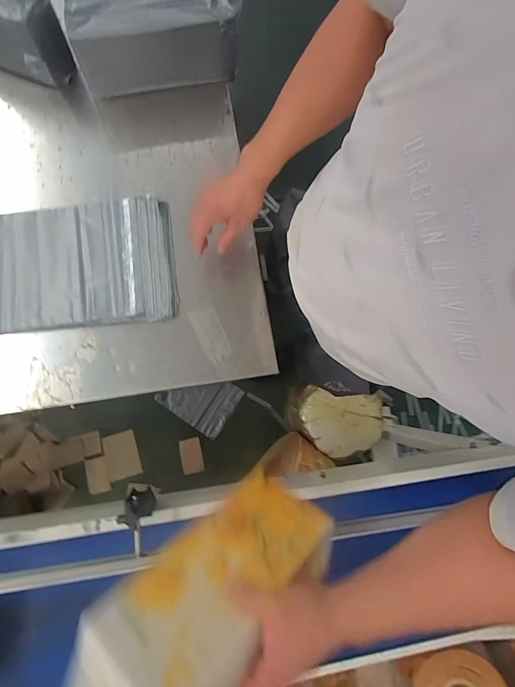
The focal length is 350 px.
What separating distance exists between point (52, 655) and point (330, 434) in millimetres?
826

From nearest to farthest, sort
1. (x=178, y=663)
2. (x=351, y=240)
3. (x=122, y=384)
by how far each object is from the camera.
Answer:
(x=351, y=240) → (x=178, y=663) → (x=122, y=384)

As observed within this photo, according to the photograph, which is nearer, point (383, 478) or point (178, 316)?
point (178, 316)

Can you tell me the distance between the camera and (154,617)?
1.288ft

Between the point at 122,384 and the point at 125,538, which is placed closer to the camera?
the point at 122,384

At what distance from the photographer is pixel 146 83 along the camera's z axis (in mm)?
636

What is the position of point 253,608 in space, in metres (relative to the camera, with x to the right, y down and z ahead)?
(-0.011, 0.282, 0.418)

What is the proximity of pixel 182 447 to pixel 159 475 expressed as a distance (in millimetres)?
150

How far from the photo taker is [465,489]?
2.883 ft

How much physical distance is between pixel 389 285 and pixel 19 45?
0.81 m

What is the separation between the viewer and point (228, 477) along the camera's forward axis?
161.4 centimetres

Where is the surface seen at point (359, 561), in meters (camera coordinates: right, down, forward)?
(0.171, 0.381, 0.707)

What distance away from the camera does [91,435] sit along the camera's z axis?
1.33m

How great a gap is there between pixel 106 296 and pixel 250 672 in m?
0.53

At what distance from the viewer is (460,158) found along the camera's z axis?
0.20 meters

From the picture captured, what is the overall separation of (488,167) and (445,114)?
42 mm

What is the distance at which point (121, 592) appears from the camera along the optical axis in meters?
0.41

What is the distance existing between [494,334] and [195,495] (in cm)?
71.6

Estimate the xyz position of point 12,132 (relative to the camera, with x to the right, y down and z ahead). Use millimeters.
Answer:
(-507, -440, 614)

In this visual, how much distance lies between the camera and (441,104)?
205 millimetres

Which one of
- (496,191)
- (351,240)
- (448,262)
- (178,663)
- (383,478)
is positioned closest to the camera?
(496,191)

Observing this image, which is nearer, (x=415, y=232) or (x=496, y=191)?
(x=496, y=191)

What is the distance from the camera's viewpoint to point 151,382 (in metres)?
0.60
